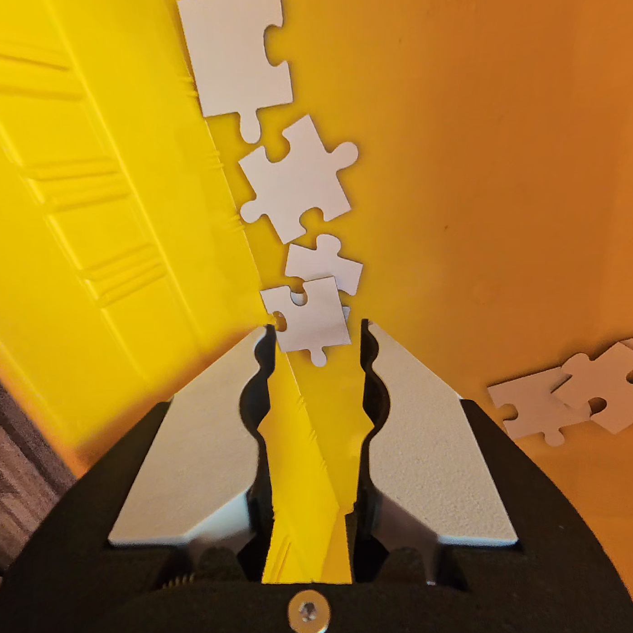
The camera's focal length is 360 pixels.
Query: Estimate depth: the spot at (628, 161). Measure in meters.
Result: Around 0.120m.
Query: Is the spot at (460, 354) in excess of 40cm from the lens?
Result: No.
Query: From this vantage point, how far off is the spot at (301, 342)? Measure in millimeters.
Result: It's 173mm away.
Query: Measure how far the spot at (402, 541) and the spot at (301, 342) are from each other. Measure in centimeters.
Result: Around 11.5cm.
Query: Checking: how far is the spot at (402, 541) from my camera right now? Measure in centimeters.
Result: Approximately 6.4cm.
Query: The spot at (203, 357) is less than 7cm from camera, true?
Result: No.
